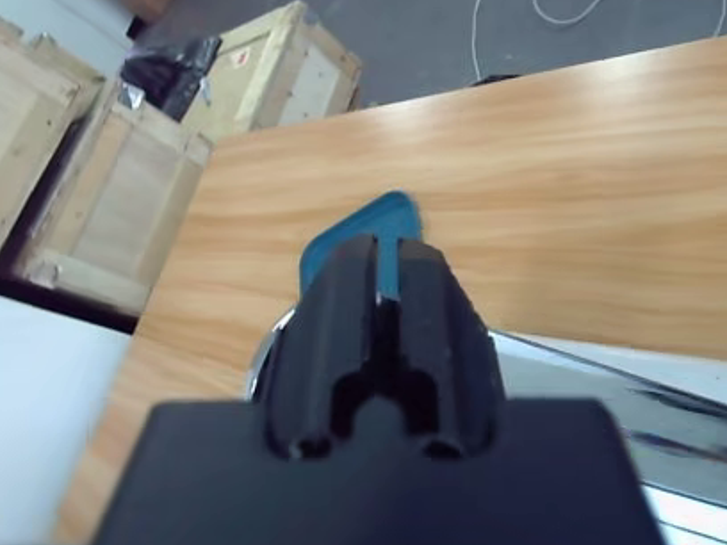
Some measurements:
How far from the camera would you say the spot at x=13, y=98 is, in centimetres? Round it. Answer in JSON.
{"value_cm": 91}

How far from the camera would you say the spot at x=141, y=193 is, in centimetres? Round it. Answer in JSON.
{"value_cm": 111}

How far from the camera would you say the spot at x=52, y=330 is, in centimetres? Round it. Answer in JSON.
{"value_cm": 84}

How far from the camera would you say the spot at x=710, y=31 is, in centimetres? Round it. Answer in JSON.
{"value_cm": 124}

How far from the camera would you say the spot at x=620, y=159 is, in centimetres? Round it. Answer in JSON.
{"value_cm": 44}

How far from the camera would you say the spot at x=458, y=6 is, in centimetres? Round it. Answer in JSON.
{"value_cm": 191}

